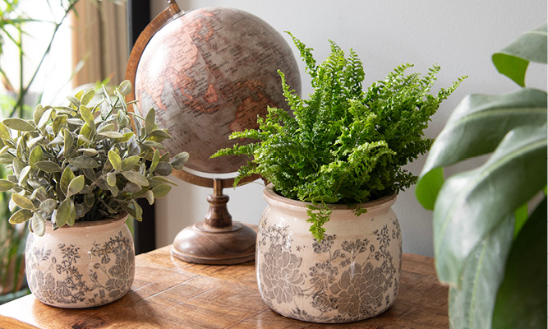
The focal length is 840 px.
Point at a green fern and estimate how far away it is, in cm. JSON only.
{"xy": [341, 135], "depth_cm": 95.9}
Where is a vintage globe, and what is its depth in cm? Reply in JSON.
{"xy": [212, 81], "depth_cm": 116.6}
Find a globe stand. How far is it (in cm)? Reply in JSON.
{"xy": [215, 236], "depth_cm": 125.3}
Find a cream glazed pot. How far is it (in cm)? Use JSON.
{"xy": [328, 262], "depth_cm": 96.3}
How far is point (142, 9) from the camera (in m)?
1.560
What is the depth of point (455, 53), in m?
1.212
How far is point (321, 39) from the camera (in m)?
1.350
